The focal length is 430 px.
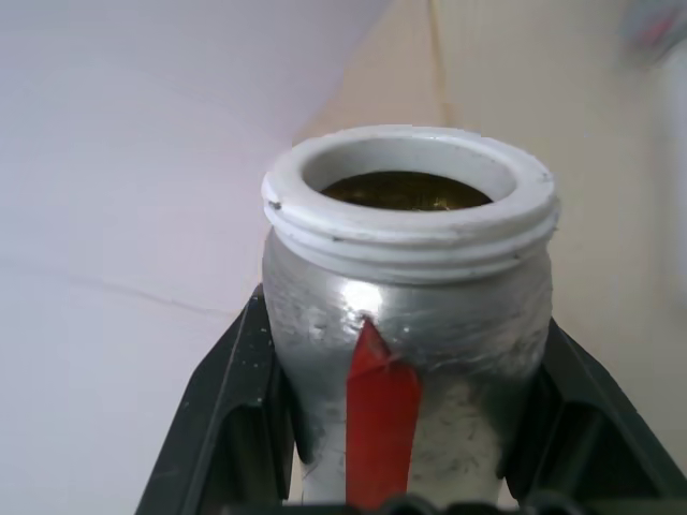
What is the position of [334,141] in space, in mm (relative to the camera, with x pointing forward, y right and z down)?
(66, -1, -18)

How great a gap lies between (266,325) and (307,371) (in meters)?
0.01

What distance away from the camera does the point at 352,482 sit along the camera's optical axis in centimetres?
6.4

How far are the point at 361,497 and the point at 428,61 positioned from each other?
44.2cm

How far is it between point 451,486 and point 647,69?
8.98 inches

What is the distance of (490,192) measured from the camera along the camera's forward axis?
6.5 centimetres

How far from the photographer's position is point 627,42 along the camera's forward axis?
216 mm

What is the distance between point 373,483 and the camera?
0.208 feet

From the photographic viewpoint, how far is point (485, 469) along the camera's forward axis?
0.07m

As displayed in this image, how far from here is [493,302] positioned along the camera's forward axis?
0.06m

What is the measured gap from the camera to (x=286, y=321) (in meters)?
0.06

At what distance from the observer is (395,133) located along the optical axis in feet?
0.22

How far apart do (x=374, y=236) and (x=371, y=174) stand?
22 millimetres

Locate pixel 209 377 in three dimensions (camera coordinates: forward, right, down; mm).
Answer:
(62, -20, 18)

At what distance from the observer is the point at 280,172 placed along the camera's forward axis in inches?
2.37

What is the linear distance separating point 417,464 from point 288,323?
29 millimetres

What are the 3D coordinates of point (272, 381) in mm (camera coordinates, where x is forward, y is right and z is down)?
(62, -10, 18)

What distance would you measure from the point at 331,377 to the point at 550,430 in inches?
1.33
